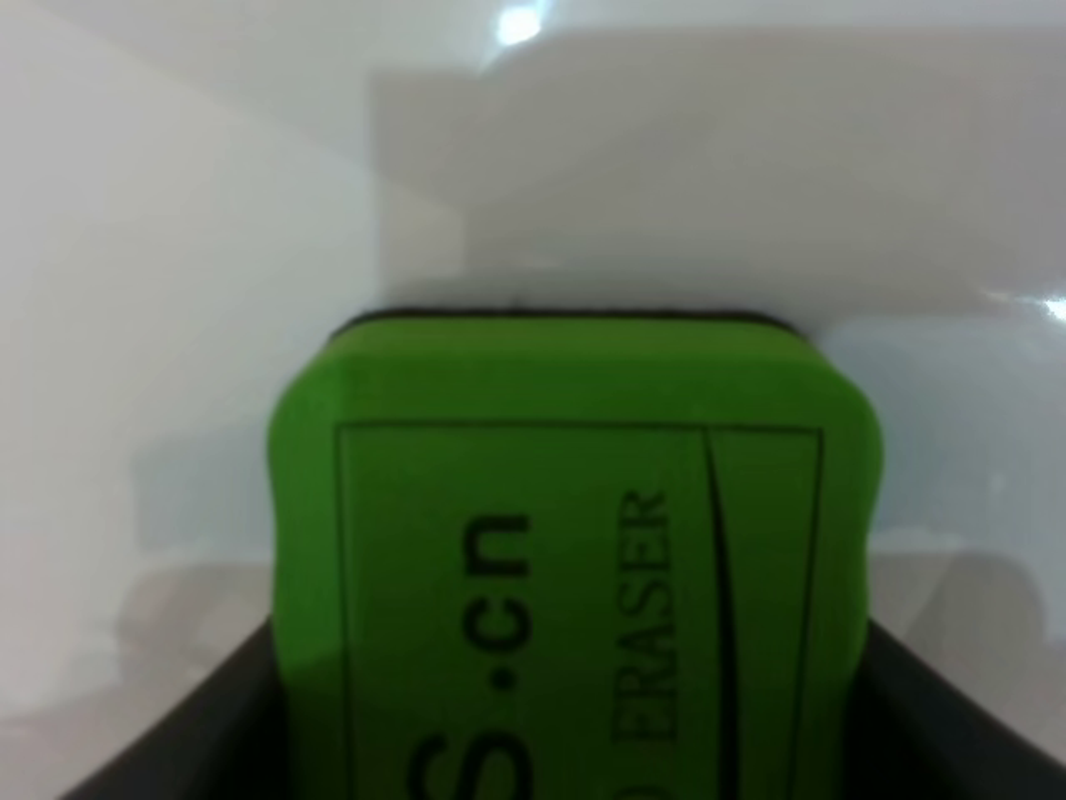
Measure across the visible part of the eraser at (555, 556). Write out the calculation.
True span ~ 5.5 cm
Edge pixels: (277, 556), (866, 556)
Span in pixels = 866 - 277 = 589 px
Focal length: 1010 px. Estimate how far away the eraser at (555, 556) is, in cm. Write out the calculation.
Depth = focal length * true span / span in pixels = 1010 * 5.5 / 589 = 9.4 cm
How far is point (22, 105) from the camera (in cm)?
10.5
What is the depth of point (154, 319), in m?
0.114
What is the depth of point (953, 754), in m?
0.085
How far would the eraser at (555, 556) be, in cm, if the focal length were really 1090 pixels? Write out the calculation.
Depth = focal length * true span / span in pixels = 1090 * 5.5 / 589 = 10.2 cm
